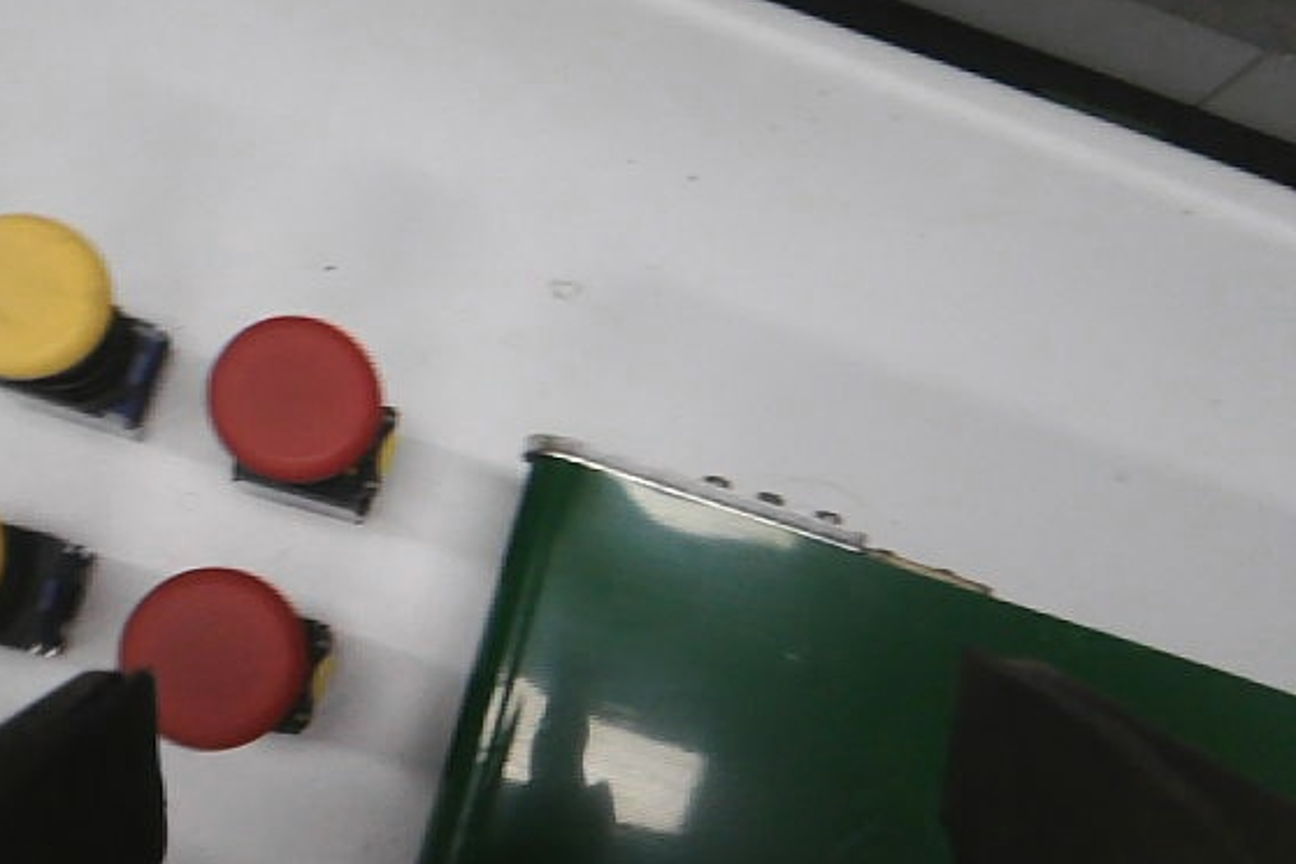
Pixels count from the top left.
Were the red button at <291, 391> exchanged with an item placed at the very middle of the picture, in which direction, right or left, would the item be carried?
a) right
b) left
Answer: b
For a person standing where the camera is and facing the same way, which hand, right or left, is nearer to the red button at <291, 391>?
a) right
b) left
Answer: b
